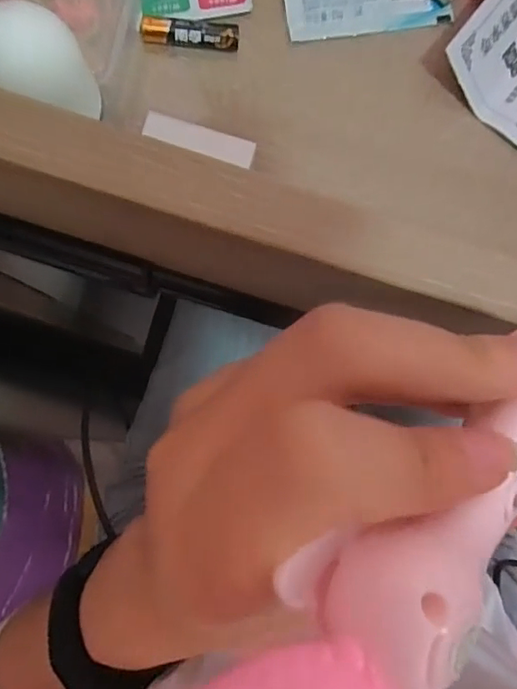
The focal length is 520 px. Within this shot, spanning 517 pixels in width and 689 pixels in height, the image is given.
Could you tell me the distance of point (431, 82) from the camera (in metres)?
0.241

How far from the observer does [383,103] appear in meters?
0.242

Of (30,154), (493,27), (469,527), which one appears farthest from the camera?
(493,27)

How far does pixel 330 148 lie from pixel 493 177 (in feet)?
0.249

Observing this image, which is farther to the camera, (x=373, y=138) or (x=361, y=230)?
(x=373, y=138)

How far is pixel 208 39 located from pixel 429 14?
10.5cm

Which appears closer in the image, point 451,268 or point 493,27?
point 451,268

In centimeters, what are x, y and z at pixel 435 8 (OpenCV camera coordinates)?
(8.3, -15.6, 24.0)

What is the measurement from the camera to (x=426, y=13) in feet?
0.787

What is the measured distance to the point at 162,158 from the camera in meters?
0.138

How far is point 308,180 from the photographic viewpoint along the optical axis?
0.778 feet

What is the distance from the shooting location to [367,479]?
77mm

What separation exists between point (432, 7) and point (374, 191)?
90mm

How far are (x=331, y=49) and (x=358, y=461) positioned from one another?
22.6cm

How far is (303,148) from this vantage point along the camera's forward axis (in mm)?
238

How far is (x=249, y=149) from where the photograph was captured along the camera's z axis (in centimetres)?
20.6

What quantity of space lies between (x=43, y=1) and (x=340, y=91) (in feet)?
0.444

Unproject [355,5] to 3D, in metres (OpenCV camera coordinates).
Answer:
(0.045, -0.156, 0.237)

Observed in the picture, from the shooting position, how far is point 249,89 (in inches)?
9.28

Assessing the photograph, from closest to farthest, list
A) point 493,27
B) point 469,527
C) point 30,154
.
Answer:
point 469,527, point 30,154, point 493,27

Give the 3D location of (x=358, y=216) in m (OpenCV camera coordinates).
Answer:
(0.028, -0.035, 0.143)
